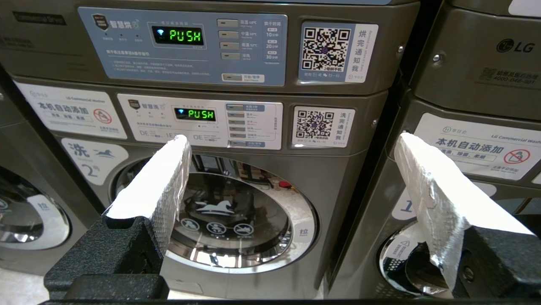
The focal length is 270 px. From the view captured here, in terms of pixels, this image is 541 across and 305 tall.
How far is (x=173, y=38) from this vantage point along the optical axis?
387mm

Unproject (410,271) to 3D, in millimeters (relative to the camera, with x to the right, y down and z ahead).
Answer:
(381, 324, 745)

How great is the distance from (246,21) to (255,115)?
15.4cm

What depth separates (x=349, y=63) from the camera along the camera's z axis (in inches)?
15.60

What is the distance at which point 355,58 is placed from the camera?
0.391 metres

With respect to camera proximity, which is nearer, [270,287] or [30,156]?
[30,156]

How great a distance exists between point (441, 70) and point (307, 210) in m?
0.410

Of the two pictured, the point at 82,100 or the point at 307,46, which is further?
the point at 82,100

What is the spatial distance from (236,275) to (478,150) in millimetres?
805

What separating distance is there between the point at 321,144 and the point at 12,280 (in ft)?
4.939

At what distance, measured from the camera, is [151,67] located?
0.419m

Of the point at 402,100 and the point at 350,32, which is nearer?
the point at 350,32

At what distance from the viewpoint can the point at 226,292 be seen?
1068mm

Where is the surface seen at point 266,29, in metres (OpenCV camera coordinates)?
(-0.006, -0.163, 0.365)

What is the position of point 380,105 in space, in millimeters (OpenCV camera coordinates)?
(184, -79, 463)

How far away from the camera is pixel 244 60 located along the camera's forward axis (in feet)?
1.307

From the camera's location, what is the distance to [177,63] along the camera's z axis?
41.0 cm

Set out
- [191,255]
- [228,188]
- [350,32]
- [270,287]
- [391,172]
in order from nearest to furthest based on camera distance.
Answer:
1. [350,32]
2. [391,172]
3. [228,188]
4. [191,255]
5. [270,287]

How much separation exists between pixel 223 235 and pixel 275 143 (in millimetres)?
403

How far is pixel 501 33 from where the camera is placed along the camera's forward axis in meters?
0.331

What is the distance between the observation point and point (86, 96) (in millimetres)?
479

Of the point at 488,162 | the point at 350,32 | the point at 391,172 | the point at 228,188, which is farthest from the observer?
the point at 228,188

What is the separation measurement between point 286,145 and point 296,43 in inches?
7.56
